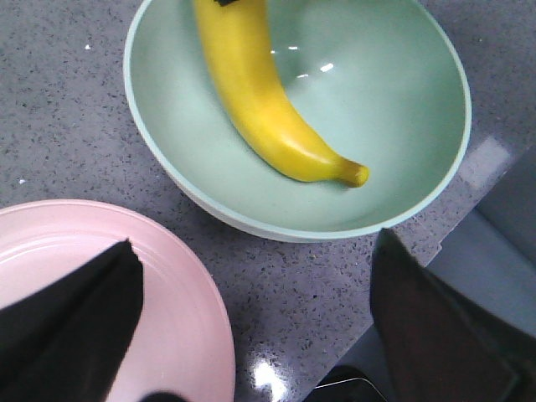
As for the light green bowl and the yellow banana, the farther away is the light green bowl.
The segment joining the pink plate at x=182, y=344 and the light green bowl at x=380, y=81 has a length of 0.220 m.
